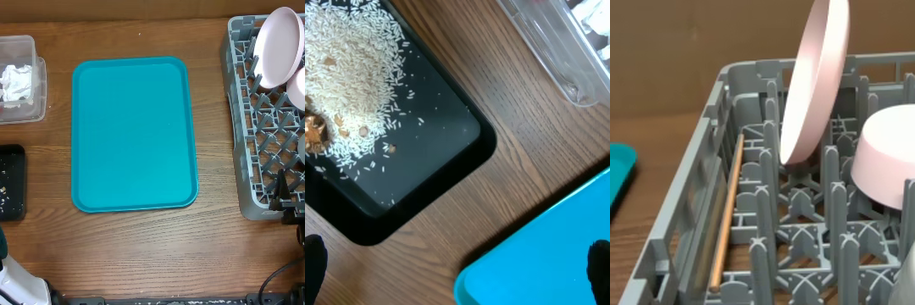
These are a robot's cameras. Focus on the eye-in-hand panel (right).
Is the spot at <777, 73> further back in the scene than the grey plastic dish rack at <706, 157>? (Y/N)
Y

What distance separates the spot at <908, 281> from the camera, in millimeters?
213 millimeters

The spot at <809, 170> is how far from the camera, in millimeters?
407 millimeters

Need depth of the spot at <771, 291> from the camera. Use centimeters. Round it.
25 centimeters

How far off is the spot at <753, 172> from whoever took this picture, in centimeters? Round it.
43 centimeters

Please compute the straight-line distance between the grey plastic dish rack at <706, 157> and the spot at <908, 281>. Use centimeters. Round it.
19 centimeters

